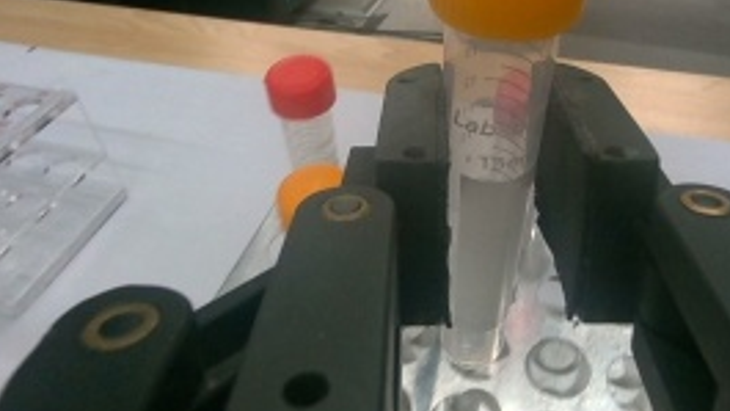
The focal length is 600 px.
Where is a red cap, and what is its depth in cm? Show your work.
Position in the image: (301, 84)
Edges: (268, 86), (334, 86)
Span in the image = 334 - 268 = 66 px
Actual span ≈ 2.0 cm
Distance from the camera = focal length * actual span / span in the image = 600 * 2.0 / 66 = 18.2 cm
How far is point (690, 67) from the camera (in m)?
1.645
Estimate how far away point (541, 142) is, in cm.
9.6
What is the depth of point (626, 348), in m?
0.176
